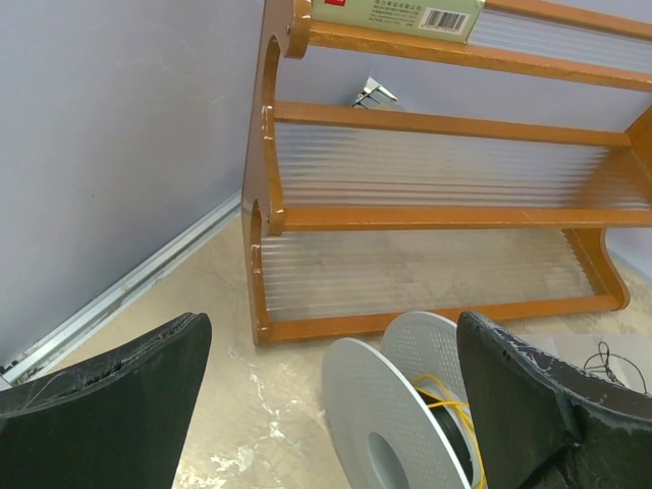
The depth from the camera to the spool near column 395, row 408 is 27.2 cm.
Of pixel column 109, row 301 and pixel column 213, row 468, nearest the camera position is pixel column 213, row 468.
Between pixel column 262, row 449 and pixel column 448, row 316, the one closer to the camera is pixel column 262, row 449.
